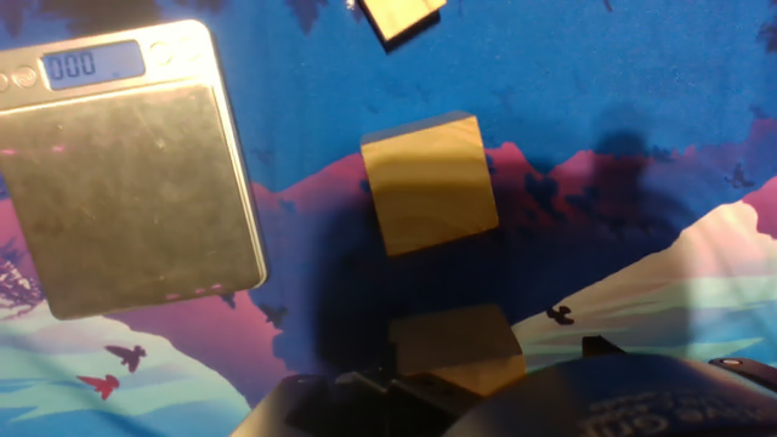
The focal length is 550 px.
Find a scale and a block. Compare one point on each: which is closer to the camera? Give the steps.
Scale: at (123, 169), depth ≈ 25.0 cm
Block: at (425, 157), depth ≈ 22.1 cm
Comparison: 22.1 < 25.0
Answer: block
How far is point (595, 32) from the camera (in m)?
0.261
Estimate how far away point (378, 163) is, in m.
0.221
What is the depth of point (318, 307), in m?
0.288
